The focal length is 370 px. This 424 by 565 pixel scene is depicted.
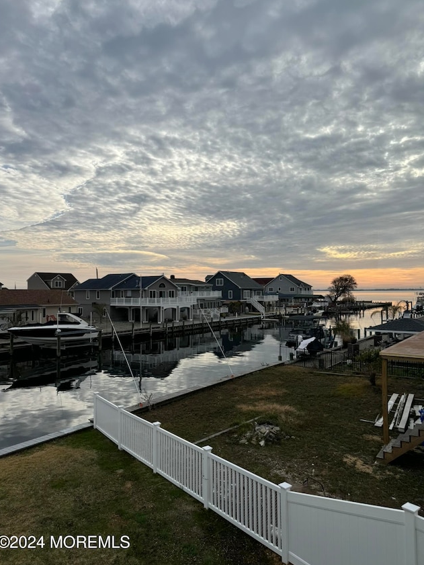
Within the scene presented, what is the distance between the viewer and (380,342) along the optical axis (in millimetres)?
28465

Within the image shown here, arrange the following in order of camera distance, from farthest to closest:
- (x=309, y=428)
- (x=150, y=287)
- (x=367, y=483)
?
(x=150, y=287)
(x=309, y=428)
(x=367, y=483)

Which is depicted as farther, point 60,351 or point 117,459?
point 60,351

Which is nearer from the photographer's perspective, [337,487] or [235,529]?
[235,529]

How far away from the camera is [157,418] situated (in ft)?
42.3

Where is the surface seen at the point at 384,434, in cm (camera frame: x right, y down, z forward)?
(467, 411, 992)

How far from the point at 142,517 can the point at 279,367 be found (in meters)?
16.2

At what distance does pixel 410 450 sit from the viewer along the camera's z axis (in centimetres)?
961

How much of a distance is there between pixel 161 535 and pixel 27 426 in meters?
11.5

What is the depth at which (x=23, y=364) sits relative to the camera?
29992 mm

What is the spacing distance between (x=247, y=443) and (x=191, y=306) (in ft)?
154

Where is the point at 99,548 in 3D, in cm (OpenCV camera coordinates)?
(-182, 431, 593)

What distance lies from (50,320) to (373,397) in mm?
33247

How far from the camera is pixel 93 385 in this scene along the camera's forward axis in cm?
2297

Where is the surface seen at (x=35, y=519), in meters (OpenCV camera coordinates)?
(-3.22, 4.32, 6.65)

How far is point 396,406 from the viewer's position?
537 inches

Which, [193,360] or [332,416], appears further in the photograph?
[193,360]

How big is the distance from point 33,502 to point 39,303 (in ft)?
126

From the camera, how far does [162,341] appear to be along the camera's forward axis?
42927 millimetres

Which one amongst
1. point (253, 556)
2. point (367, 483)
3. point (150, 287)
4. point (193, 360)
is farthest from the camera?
point (150, 287)

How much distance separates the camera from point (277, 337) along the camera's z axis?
45593mm

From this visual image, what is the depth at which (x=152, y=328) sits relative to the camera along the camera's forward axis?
4561 centimetres

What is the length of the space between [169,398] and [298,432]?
5.70 meters
